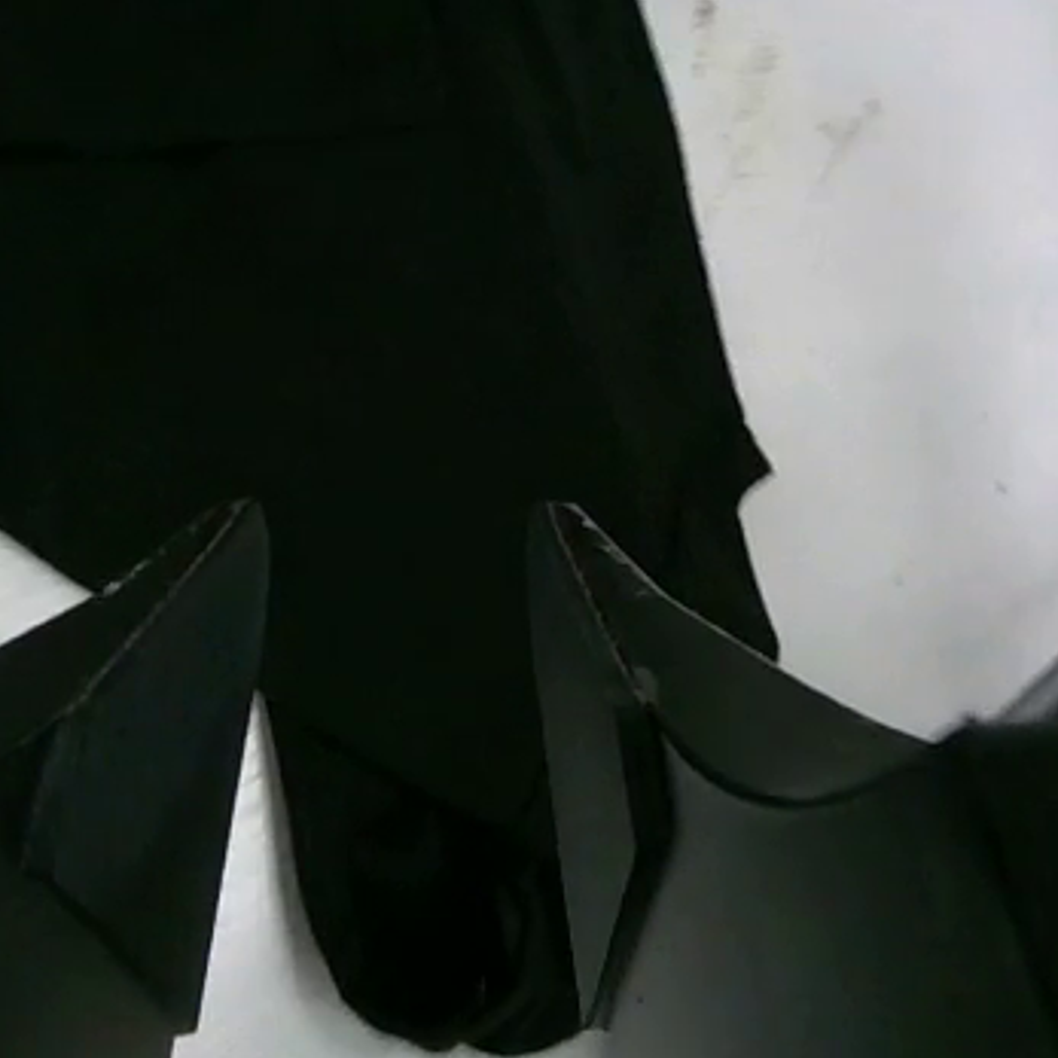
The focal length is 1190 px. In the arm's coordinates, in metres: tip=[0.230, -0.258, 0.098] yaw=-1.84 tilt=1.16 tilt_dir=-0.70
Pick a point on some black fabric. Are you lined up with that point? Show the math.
Black fabric: at (117, 53)
Where the gripper would land if lowered straight down: (76, 529)
Offset right in the picture ≈ 0.001 m
Offset up in the picture ≈ 0.084 m
Picture right, in the arm's axes = (cos(yaw), sin(yaw)) = (cos(-1.84), sin(-1.84)) = (-0.266, -0.964)
Picture up, in the arm's axes = (-sin(yaw), cos(yaw)) = (0.964, -0.266)
Move = offset right × picture right + offset up × picture up = 0.001 × (-0.266, -0.964) + 0.084 × (0.964, -0.266) = (0.081, -0.023) m
New position = tip + move = (0.230, -0.258) + (0.081, -0.023) = (0.311, -0.281) m
Length of the move = √(0.081² + (-0.023)²) = 0.084 m
Lined up (within 0.02 m)? 0.084 ≥ 0.02, so no
